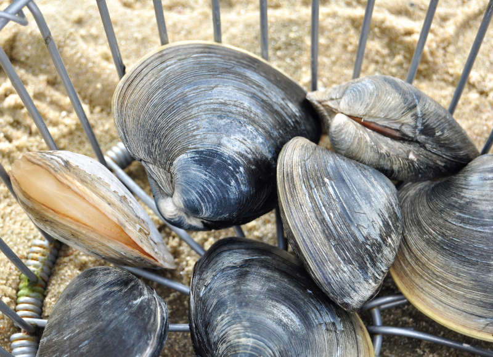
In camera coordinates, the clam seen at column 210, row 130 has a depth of 31.8 centimeters.
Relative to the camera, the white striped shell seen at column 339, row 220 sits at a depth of 29.7 centimeters.
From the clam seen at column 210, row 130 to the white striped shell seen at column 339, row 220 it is 6.8 centimeters.
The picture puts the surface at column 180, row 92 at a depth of 32.6 centimeters.
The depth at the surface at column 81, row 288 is 30.7 centimeters.
